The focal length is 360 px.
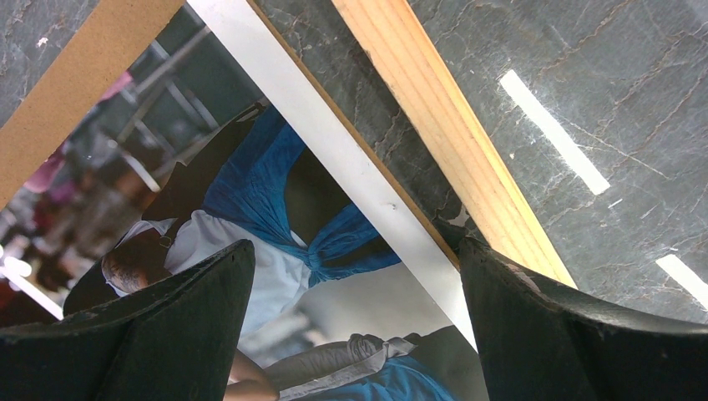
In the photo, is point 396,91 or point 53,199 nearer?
point 396,91

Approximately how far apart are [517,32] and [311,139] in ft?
0.266

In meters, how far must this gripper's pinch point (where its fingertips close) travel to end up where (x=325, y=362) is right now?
0.067

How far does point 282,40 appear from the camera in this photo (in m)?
0.130

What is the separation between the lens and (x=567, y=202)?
14.1 centimetres

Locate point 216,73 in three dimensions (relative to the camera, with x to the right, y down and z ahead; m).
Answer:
(-0.053, -0.048, 0.134)

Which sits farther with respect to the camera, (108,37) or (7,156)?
(7,156)

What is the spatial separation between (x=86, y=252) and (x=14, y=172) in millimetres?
45

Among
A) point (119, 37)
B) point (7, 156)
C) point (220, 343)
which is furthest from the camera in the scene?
point (7, 156)

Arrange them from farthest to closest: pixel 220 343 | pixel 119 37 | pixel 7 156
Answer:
pixel 7 156
pixel 119 37
pixel 220 343

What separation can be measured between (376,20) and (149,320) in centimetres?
10.9

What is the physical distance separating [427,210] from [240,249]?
0.241ft

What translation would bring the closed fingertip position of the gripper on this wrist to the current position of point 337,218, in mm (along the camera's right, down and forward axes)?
(-7, -12, -3)

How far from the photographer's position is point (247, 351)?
6.99 inches

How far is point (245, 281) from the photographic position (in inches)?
5.33

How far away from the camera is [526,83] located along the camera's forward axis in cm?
12.7

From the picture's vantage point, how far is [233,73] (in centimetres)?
13.3

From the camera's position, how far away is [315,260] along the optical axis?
0.507ft

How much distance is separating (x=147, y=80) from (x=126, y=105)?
15 millimetres

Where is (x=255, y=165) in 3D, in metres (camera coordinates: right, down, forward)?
(-0.041, -0.014, 0.144)

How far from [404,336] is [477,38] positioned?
12.7 centimetres

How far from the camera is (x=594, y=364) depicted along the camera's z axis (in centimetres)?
6.4

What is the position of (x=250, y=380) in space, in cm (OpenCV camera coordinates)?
(-5.6, 9.2, 18.4)

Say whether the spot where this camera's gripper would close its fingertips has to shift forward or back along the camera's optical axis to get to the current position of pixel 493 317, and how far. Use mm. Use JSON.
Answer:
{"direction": "back", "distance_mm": 39}

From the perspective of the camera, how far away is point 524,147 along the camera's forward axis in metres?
0.135

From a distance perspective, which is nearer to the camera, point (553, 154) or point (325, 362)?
point (553, 154)

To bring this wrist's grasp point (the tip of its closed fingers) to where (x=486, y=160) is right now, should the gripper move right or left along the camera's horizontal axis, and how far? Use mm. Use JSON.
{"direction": "right", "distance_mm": 48}
